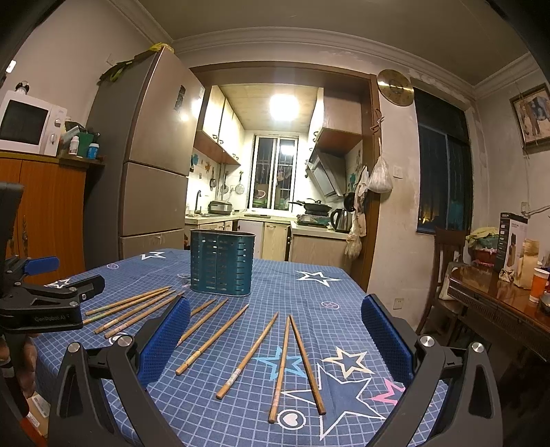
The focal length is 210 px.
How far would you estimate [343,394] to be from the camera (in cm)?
18.2

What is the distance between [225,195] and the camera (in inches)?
139.84

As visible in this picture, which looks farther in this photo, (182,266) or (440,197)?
(440,197)

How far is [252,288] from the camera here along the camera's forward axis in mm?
523

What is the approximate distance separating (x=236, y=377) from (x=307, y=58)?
192.1cm

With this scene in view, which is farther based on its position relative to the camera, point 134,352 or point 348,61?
point 348,61

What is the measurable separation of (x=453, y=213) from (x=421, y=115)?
915 mm

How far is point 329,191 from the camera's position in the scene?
253.1cm

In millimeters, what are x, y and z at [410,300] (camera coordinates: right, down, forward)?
(1098, 530, 1390)

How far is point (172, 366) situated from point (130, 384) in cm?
21.3

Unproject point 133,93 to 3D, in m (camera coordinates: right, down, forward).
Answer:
(-0.731, -0.730, 0.733)

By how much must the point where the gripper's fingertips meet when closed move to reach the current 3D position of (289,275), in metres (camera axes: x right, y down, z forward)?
(0.046, 0.090, 0.516)

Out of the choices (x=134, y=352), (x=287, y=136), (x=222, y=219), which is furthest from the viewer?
(x=287, y=136)

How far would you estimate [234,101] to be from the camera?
2.368m

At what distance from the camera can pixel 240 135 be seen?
10.436 ft

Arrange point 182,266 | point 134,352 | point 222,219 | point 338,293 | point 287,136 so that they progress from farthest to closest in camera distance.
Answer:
point 287,136
point 222,219
point 182,266
point 338,293
point 134,352

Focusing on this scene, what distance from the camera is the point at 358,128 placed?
156.1 centimetres

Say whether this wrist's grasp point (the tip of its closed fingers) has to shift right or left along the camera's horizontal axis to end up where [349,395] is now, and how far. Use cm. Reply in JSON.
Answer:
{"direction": "right", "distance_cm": 8.5}

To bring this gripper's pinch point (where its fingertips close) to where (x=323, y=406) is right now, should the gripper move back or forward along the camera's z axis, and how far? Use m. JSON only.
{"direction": "forward", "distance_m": 0.033}

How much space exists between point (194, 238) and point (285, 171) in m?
3.395

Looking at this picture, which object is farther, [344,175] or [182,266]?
[344,175]

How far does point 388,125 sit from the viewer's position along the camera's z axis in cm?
127.1

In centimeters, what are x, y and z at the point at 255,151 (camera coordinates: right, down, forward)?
(-32.6, -147.1, 358.5)

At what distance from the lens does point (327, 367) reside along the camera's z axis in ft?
0.770

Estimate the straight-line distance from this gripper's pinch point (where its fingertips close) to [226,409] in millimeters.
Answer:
150

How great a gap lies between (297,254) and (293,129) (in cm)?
248.3

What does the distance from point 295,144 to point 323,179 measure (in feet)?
4.540
